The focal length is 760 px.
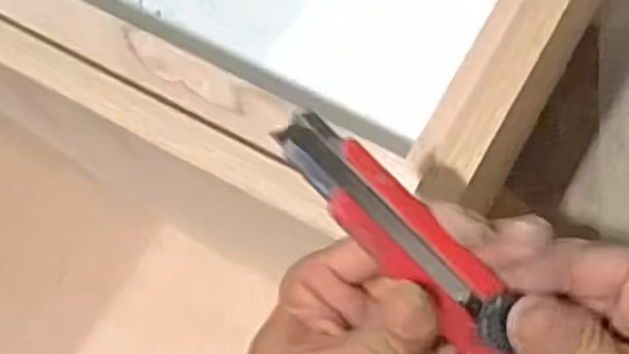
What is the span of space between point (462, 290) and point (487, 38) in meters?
0.192

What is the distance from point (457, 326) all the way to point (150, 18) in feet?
2.133

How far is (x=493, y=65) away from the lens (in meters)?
0.410

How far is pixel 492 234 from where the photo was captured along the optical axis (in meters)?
0.270

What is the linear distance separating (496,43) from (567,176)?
379 mm

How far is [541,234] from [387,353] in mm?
70

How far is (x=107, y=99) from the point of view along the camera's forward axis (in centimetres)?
43.8

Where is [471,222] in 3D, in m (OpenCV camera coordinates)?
(0.057, 0.016, 0.272)

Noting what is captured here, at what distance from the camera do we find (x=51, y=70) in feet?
1.453

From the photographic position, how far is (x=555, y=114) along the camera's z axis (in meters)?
0.767

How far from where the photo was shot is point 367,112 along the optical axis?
779mm

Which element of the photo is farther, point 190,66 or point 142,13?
point 142,13

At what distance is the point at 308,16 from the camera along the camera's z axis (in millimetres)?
830

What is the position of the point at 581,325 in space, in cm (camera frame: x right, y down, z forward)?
(9.5, 5.3, 26.5)

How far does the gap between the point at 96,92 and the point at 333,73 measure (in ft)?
1.289

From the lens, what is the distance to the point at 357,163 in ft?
0.883

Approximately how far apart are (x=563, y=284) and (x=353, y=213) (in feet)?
0.294

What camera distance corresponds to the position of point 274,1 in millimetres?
844

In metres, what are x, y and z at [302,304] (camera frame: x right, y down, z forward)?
(-0.005, 0.052, 0.306)
